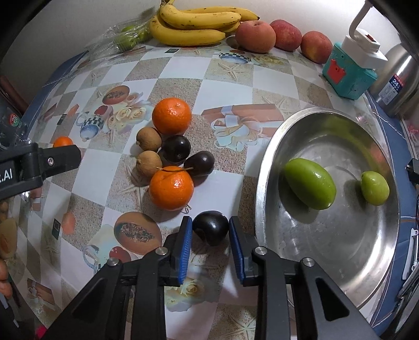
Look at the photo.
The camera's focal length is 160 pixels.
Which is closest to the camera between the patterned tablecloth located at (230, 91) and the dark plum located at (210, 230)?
The dark plum.
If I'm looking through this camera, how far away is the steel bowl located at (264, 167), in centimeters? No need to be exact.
12 centimeters.
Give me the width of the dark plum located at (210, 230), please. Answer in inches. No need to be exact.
1 inch.
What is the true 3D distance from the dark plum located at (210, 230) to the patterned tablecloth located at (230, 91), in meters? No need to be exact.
0.16 meters.
